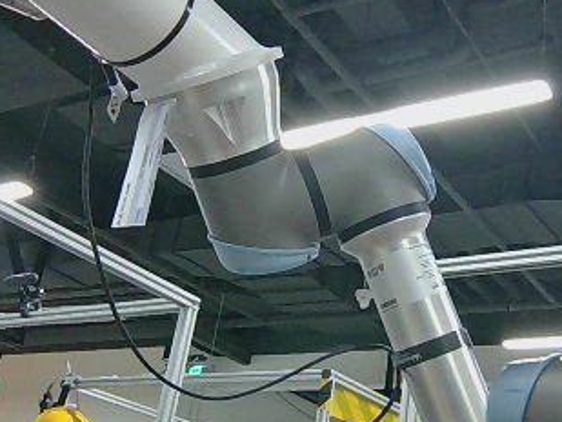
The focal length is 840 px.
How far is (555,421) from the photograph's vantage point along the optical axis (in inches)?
21.33

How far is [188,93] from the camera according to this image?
2.899 feet

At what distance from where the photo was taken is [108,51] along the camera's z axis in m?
0.848

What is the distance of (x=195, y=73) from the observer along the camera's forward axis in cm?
87.3

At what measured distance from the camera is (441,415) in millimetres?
854

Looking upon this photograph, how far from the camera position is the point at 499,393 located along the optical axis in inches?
23.22

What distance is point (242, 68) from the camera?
889 millimetres

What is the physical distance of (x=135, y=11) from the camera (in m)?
0.818
